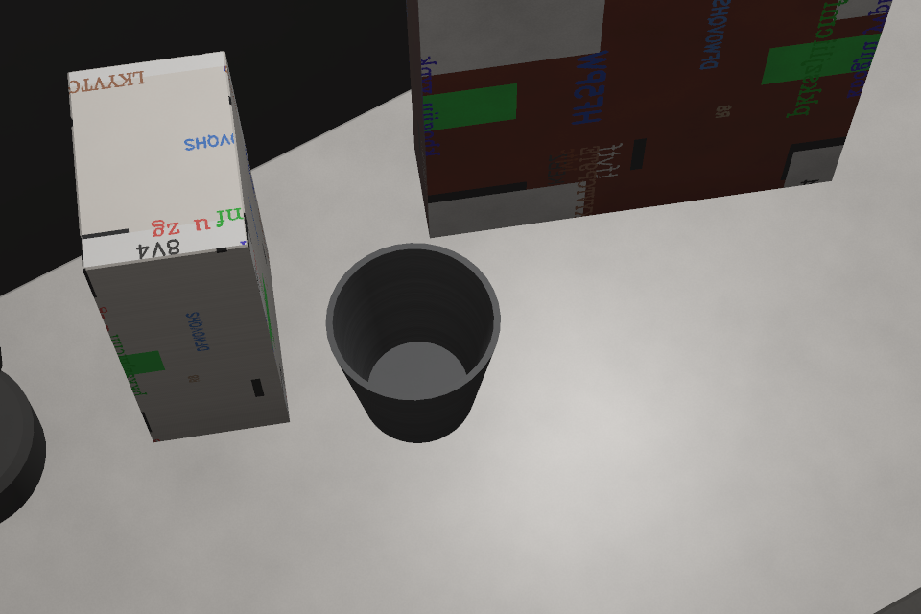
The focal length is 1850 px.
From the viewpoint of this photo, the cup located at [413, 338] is 0.89 m away.
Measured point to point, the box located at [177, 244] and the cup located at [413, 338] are 0.19 m apart.
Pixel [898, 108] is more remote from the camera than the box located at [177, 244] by 0.23 m.
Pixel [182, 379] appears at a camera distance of 0.81 m.
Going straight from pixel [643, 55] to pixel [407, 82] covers 0.34 m.
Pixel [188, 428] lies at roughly 0.86 m from the camera.
